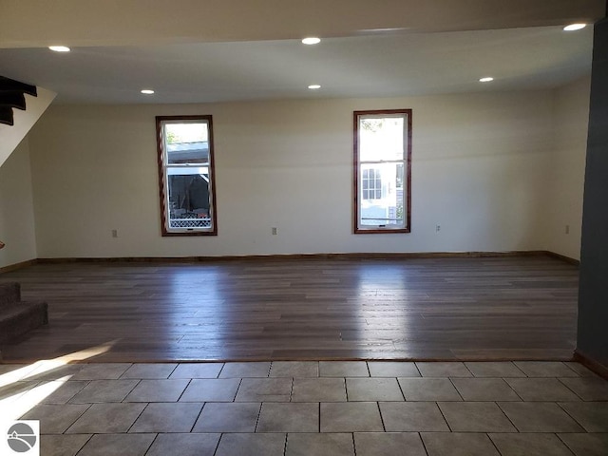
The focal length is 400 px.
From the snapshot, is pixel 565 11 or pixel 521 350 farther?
pixel 521 350

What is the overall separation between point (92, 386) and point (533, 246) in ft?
20.4

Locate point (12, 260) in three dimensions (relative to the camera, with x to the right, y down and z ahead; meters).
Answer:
(-4.31, 0.48, 5.95)

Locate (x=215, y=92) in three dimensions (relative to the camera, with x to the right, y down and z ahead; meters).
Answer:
(-1.20, -1.84, 5.45)

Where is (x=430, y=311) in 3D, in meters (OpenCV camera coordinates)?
(1.18, 0.78, 3.75)

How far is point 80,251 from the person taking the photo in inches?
255

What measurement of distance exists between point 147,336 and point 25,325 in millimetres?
1057

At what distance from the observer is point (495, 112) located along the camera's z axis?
6066 mm

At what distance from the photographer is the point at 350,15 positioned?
92.3 inches

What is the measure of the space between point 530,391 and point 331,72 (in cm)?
366

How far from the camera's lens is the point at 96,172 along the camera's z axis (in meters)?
6.33

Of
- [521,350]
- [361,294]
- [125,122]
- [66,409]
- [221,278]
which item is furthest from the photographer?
[125,122]

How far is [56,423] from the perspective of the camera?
2.06 meters

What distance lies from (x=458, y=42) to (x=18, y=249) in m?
6.52

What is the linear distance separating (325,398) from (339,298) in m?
1.97

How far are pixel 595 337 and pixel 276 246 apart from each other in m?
4.56

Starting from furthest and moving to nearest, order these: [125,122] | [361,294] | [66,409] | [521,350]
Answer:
[125,122], [361,294], [521,350], [66,409]

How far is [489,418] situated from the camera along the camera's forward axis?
2.03 m

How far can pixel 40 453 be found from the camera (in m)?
1.83

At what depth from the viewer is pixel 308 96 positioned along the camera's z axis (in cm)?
593

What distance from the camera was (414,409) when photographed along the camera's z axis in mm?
2117

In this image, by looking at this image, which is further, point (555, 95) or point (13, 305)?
point (555, 95)

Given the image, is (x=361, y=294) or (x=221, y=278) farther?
(x=221, y=278)
